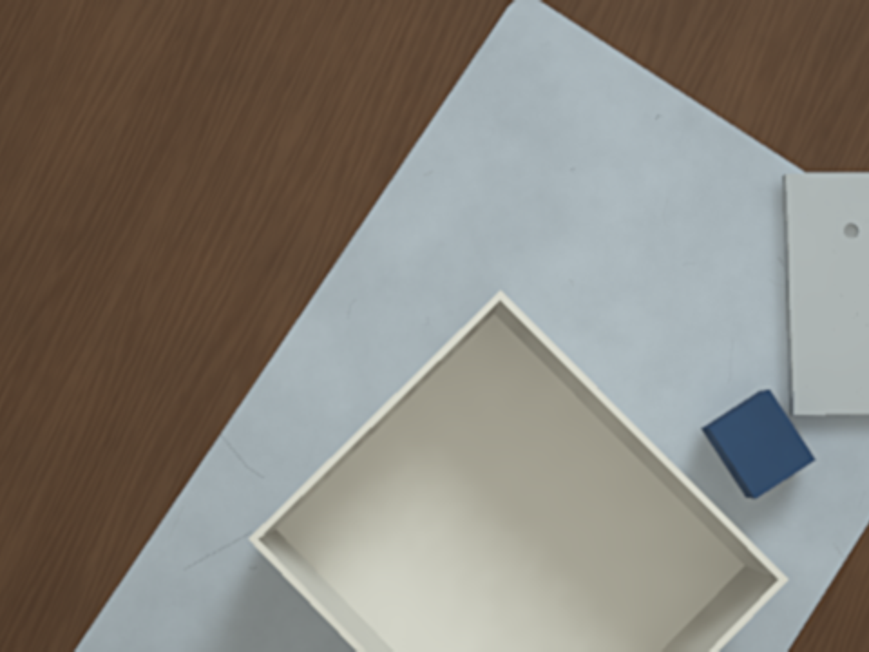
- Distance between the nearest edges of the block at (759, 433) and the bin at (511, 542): 2.5cm
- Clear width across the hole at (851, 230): 0.9cm
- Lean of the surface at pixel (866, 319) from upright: 90 deg
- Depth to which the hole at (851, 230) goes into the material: 0.3cm
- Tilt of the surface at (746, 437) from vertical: 90 deg
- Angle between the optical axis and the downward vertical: 5 deg
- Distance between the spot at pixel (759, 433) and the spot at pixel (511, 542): 15.0cm
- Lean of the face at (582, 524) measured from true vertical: 90 deg
